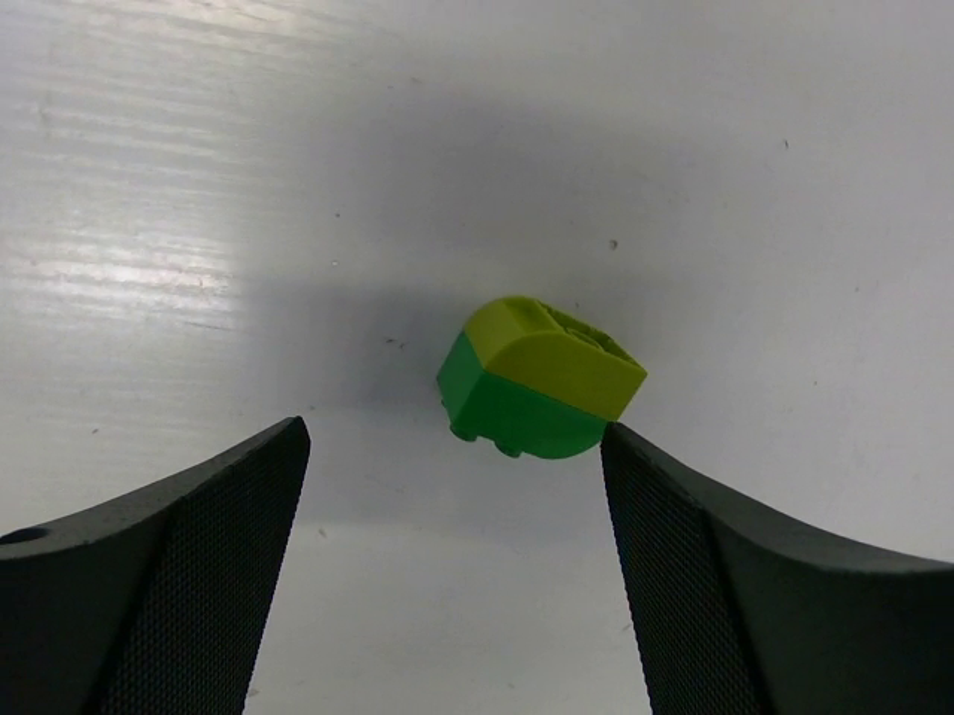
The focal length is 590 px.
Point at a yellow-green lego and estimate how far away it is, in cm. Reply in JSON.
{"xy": [528, 343], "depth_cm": 16.1}
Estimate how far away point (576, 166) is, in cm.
17.5
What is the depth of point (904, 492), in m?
0.265
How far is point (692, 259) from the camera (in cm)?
19.5
